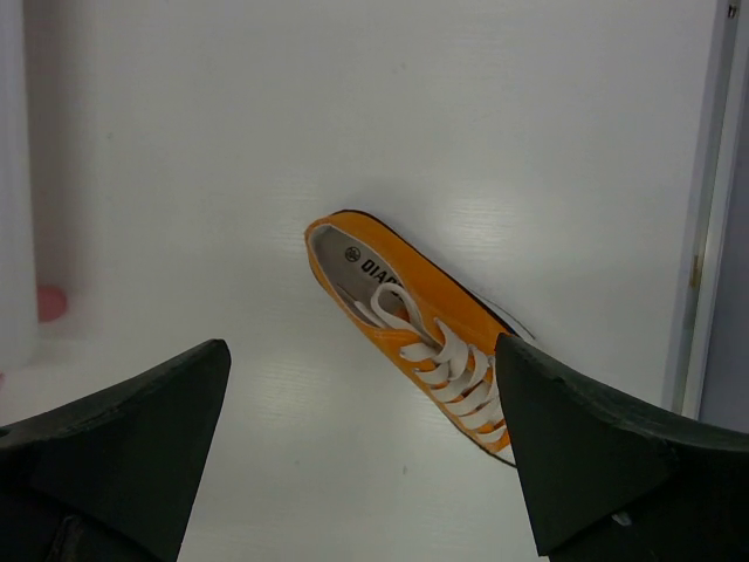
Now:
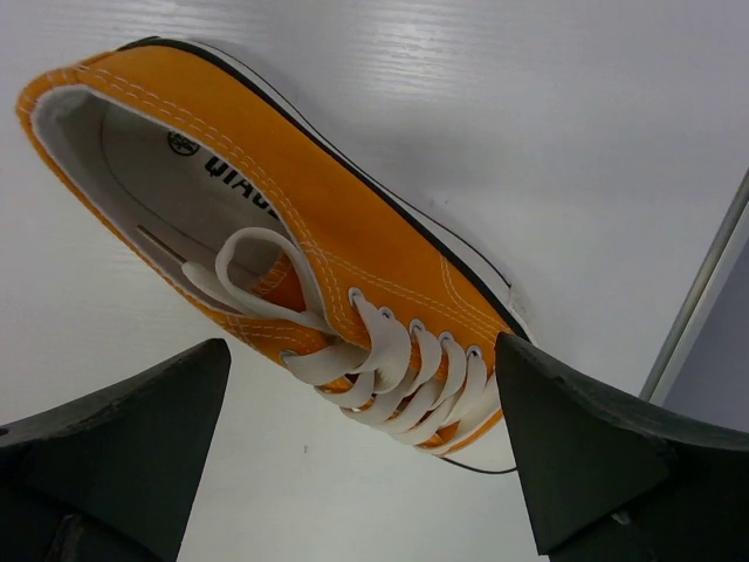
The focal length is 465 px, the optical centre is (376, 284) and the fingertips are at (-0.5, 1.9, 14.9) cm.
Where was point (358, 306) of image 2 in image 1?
[439, 324]
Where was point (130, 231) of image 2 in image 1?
[335, 286]
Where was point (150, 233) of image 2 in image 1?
[341, 287]
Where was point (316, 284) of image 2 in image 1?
[417, 311]
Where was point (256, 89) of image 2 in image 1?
[390, 229]
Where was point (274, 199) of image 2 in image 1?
[399, 273]
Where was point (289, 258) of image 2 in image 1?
[403, 300]
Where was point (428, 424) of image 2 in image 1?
[482, 413]
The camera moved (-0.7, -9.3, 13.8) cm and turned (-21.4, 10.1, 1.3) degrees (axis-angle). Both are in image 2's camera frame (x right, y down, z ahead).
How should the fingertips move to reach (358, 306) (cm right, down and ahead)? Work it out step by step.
In image 1: (439, 324)
Lens distortion: small
Corrected for the turn = (439, 324) rotated by (21.4, -10.1, -1.3) degrees = (355, 146)
Disparity in y = 146 − 306 = -160 px
Pixels from centre = 146 − 284 = -138 px
Depth = (focal length × move down − pixels from centre × move ahead) / disparity = (465 × (-9.3) − (-138) × 13.8) / (-160) = (-4324.5 − (-1904.4)) / (-160) = -2420.1 / (-160) = 15.1 cm
Right of the camera = (x − centre x) × depth / focal length = (358 − 376) × 15.1 / 465 = -0.6 cm
Down from the camera = (y − centre y) × depth / focal length = (306 − 284) × 15.1 / 465 = 0.7 cm
Offset = (right, down, depth) − fingertips = (-0.6, 0.7, 15.1) − (-0.5, 1.9, 14.9) = (-0.1, -1.2, 0.2) cm
Between the fingers? maybe
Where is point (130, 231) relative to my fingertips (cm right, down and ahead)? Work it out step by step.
In image 1: (335, 286)
Lens distortion: small
Corrected for the turn = (335, 286) rotated by (21.4, -10.1, -1.3) degrees = (241, 103)
Disparity in y = 103 − 231 = -128 px
Pixels from centre = 103 − 284 = -181 px
Depth = (focal length × move down − pixels from centre × move ahead) / disparity = (465 × (-9.3) − (-181) × 13.8) / (-128) = (-4324.5 − (-2497.8)) / (-128) = -1826.7 / (-128) = 14.3 cm
Right of the camera = (x − centre x) × depth / focal length = (130 − 376) × 14.3 / 465 = -7.6 cm
Down from the camera = (y − centre y) × depth / focal length = (231 − 284) × 14.3 / 465 = -1.6 cm
Offset = (right, down, depth) − fingertips = (-7.6, -1.6, 14.3) − (-0.5, 1.9, 14.9) = (-7.1, -3.5, -0.6) cm
Between the fingers? no
